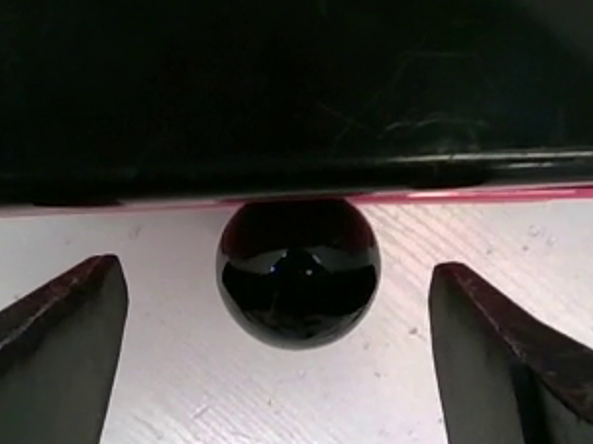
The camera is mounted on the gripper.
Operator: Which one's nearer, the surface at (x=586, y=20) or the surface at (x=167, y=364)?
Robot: The surface at (x=586, y=20).
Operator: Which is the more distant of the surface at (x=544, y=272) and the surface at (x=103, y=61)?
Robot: The surface at (x=544, y=272) is further.
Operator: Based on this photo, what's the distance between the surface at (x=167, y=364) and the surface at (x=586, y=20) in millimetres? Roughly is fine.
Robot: The distance is about 222mm.
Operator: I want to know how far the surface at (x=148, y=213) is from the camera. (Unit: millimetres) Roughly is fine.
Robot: The camera is 295mm from the surface at (x=148, y=213).
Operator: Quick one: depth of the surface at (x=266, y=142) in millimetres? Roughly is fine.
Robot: It's roughly 113mm from the lens.
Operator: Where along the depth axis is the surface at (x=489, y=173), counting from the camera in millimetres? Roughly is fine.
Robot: That's 116mm.
